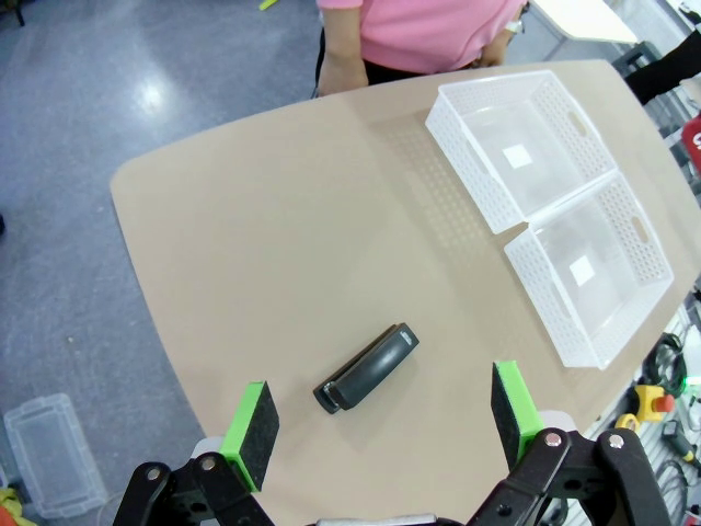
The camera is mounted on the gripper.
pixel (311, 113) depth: 50.9 centimetres
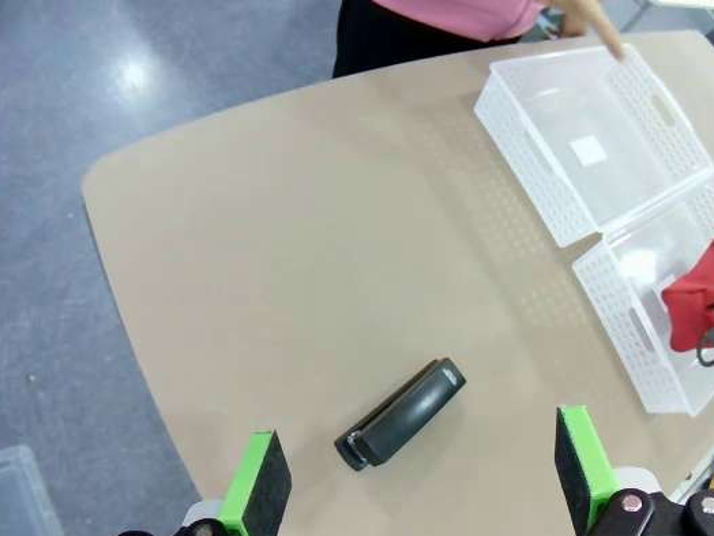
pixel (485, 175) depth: 52.8 centimetres
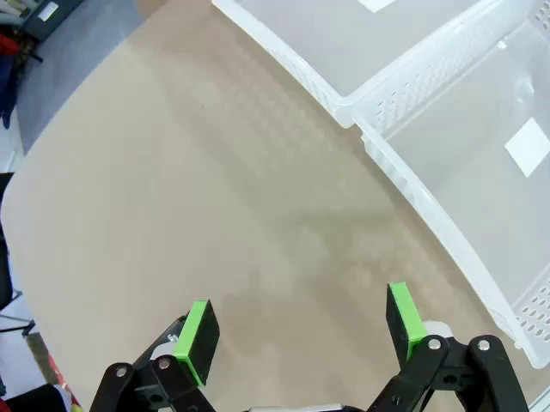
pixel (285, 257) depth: 25.0 centimetres
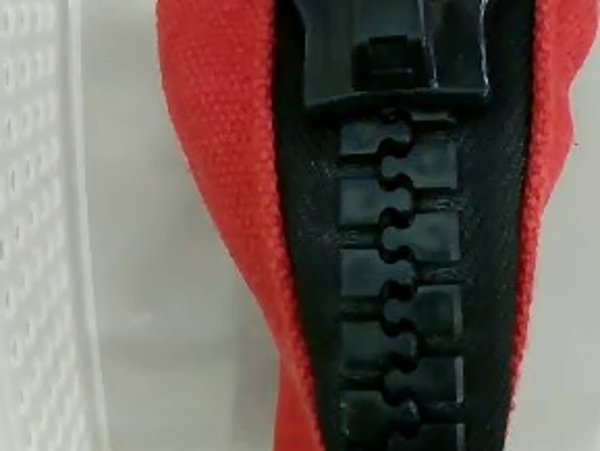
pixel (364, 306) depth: 7.4 centimetres
